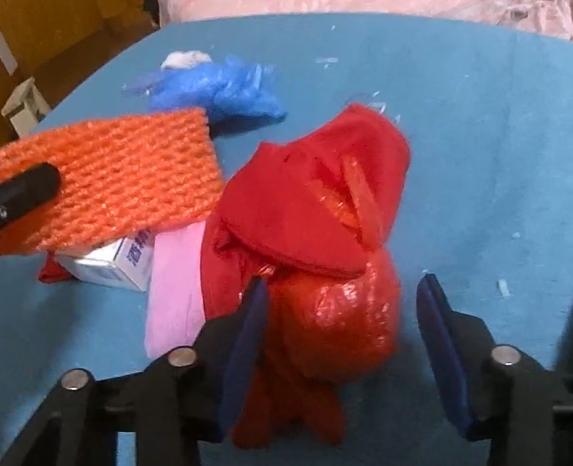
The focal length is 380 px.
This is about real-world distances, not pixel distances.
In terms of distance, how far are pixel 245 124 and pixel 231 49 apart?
15.4 centimetres

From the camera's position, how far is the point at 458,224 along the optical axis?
16.6 centimetres

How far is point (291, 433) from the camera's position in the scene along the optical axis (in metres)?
0.13

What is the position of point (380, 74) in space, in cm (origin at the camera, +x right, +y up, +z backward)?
(6.9, 11.9, -26.1)

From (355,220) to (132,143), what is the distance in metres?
0.12

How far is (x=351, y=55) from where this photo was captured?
0.949ft

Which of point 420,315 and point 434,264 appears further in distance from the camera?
point 434,264

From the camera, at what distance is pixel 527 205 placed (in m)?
0.16

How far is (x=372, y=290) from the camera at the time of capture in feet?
0.39

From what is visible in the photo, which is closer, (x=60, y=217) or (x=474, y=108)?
(x=60, y=217)

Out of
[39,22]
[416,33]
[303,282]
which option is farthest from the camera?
[39,22]

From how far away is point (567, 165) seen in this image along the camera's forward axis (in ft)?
0.55

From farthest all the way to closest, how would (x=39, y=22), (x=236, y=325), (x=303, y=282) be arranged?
(x=39, y=22) > (x=303, y=282) > (x=236, y=325)

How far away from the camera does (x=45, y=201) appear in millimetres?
154

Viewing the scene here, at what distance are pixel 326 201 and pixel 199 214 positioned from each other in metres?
0.07

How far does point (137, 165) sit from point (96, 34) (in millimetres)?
3527

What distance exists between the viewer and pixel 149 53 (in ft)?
1.44

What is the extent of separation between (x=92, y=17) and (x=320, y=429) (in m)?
3.68

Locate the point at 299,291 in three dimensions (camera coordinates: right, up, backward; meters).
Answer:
(0.004, -0.019, -0.124)

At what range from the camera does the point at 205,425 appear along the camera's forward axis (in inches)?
2.71

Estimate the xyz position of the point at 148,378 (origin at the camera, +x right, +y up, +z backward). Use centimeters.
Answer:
(-3.0, -3.1, -7.3)

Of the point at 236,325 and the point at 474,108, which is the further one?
the point at 474,108

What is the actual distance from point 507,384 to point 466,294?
3.42 inches
